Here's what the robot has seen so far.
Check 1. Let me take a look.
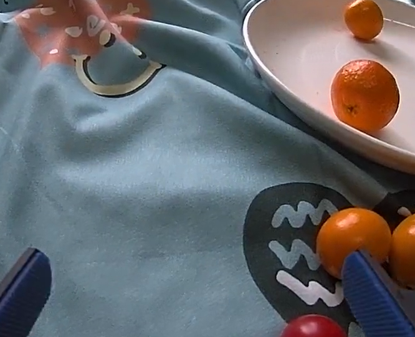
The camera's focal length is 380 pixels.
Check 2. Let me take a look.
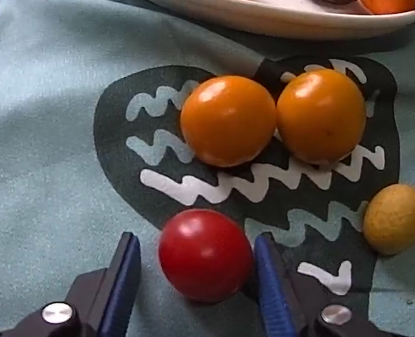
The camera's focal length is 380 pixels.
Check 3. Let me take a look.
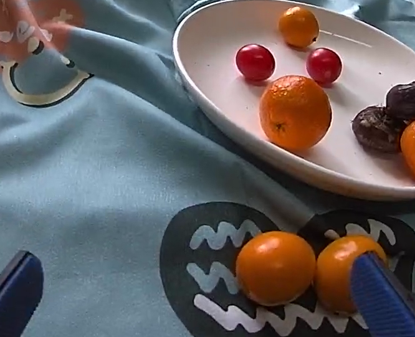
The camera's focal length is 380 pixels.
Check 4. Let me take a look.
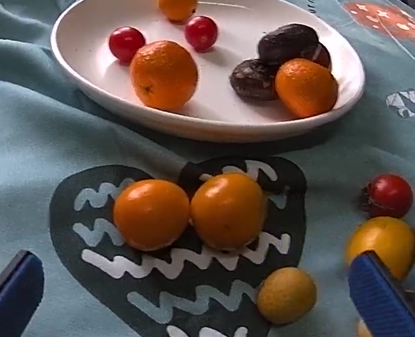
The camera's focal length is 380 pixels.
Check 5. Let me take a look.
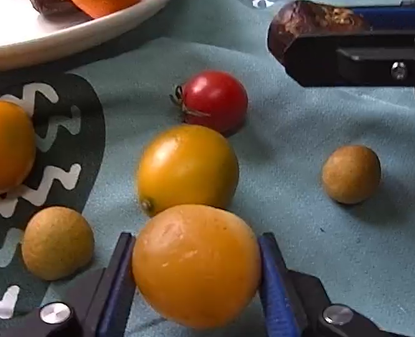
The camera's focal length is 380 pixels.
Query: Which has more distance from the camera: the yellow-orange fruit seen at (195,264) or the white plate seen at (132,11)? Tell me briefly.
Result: Farther: the white plate
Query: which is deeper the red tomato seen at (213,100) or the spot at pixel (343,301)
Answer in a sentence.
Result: The red tomato seen at (213,100) is the farther one.
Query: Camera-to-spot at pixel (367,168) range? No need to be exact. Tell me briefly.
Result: Somewhere near 16 centimeters.
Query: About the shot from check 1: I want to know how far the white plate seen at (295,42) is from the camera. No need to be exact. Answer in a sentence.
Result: It's about 31 centimeters away.
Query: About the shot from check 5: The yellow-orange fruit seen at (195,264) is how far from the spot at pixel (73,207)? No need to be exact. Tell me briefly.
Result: roughly 7 centimeters
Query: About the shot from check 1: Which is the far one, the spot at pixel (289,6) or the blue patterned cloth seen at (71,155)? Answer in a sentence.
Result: The spot at pixel (289,6) is the more distant one.
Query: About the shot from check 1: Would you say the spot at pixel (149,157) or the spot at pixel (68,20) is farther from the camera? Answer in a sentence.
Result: The spot at pixel (68,20) is farther.
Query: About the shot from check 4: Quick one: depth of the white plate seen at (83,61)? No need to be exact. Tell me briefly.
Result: Around 28 centimeters.
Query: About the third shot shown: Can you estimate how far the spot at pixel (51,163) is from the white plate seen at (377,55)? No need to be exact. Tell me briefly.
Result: 32 centimeters or so.
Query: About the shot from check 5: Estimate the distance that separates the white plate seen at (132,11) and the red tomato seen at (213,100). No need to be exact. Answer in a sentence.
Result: They're about 6 centimeters apart.
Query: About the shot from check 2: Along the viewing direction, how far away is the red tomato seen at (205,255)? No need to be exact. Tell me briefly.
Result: Somewhere near 11 centimeters.
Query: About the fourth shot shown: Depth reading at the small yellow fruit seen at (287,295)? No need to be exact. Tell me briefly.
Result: Looks like 16 centimeters.
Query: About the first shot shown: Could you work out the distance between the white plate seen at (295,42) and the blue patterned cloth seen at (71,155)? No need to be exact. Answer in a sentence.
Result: The distance is about 21 centimeters.
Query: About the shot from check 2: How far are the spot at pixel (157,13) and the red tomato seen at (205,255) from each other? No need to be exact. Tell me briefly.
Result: 12 centimeters
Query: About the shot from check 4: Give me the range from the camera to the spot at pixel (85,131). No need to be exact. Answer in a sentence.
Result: The spot at pixel (85,131) sits about 22 centimeters away.
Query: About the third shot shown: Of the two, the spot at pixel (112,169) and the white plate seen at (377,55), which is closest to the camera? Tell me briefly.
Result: The spot at pixel (112,169), it seems.
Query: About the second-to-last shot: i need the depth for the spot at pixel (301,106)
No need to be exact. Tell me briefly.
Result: 24 centimeters from the camera.
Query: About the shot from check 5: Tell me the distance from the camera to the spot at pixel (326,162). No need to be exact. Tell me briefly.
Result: Close to 17 centimeters.
